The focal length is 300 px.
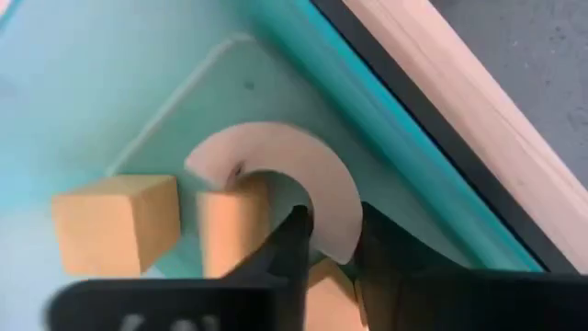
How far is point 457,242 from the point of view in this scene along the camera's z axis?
10.9cm

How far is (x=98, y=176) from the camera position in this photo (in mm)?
119

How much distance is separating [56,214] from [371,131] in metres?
0.104

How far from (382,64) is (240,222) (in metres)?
0.068

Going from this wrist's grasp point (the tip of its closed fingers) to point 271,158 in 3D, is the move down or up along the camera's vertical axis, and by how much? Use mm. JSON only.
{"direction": "up", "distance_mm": 21}

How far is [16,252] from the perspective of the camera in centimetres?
13.2

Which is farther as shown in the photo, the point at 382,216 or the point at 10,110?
the point at 10,110

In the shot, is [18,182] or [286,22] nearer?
[286,22]

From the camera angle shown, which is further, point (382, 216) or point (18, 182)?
point (18, 182)

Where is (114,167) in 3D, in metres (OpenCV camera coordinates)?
(-0.072, 0.000, 0.117)

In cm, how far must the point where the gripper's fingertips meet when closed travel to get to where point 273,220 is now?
2.0

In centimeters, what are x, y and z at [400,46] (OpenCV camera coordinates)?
(3.3, -3.9, 9.6)

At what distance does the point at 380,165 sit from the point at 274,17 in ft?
0.202

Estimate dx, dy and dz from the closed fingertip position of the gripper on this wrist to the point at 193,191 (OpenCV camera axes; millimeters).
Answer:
(-51, -9, 7)

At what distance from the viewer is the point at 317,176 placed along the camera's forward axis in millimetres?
80

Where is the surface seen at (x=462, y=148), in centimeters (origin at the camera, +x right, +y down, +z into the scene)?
(5.6, -0.7, 10.1)

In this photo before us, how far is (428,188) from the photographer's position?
102 mm

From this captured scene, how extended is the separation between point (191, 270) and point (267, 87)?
8.1 centimetres

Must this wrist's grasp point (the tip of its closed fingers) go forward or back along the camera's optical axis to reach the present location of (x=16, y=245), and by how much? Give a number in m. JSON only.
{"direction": "forward", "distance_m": 0.022}

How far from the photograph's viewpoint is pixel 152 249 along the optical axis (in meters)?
0.099

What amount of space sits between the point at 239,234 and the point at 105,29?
8.8 centimetres

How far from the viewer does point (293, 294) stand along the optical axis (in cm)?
5.3

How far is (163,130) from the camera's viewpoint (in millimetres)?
111

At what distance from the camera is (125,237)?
92 millimetres

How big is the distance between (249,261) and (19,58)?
0.122m
